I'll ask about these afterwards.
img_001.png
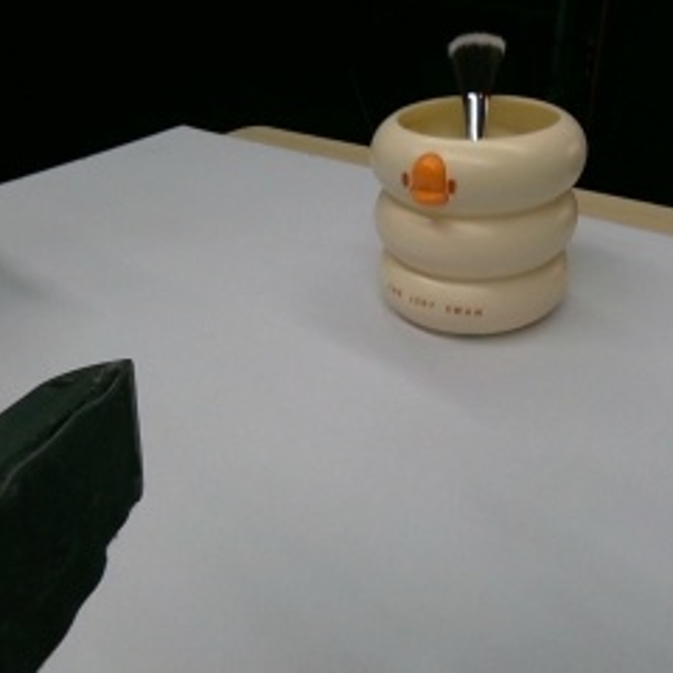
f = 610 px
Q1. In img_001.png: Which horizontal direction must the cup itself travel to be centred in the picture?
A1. left

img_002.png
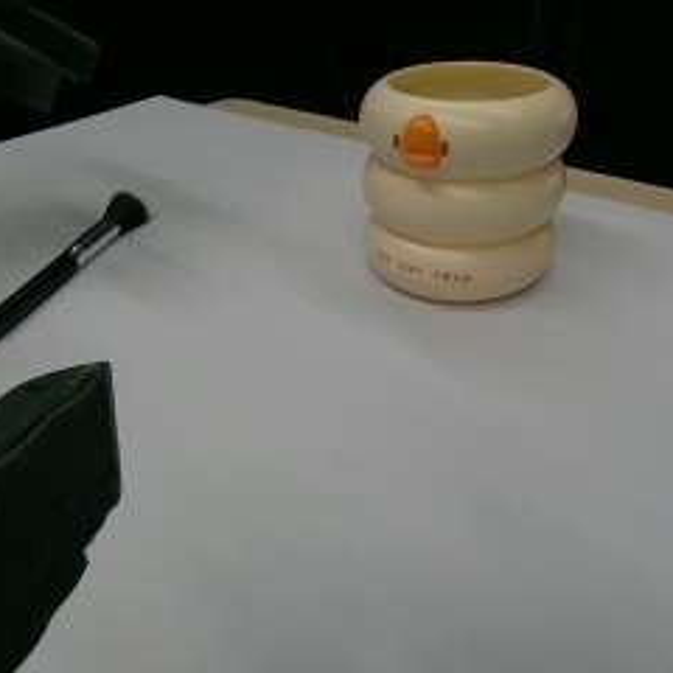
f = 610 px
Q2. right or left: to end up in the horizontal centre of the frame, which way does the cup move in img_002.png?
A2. left

